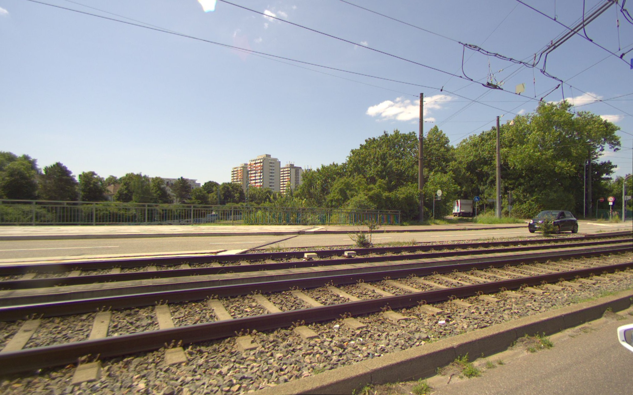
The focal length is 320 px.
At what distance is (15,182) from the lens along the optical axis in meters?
75.8

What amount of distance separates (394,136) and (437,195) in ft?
40.4

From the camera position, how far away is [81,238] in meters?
11.3

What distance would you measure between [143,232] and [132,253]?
23.9 ft

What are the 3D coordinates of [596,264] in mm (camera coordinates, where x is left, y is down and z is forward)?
(-6629, 1481, 7759)

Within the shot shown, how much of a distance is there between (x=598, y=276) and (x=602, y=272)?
103 cm

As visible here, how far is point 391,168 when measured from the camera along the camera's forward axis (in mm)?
31756

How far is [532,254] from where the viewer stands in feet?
30.2

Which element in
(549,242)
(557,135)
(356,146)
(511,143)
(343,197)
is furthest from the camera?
(511,143)

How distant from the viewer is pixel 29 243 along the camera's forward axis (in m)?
9.68

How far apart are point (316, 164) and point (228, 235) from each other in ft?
70.5

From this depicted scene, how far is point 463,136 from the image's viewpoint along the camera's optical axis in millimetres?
72638

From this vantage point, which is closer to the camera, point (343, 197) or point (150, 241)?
point (150, 241)

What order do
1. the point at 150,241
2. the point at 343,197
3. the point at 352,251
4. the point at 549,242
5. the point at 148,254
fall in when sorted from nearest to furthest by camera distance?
the point at 148,254 → the point at 352,251 → the point at 150,241 → the point at 549,242 → the point at 343,197

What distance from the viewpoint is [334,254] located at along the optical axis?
8.99m

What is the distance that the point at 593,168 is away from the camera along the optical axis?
5286 centimetres

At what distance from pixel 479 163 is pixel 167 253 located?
6392 cm

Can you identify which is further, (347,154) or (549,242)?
(347,154)

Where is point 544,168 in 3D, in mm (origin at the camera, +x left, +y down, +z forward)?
(-35828, -4806, 51540)

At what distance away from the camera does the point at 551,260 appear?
8923 mm

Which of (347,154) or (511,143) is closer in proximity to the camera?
(347,154)

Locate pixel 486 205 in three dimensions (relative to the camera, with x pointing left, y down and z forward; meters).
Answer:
(-31.87, 0.97, 61.91)

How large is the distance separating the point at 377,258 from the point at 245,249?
3.28 metres
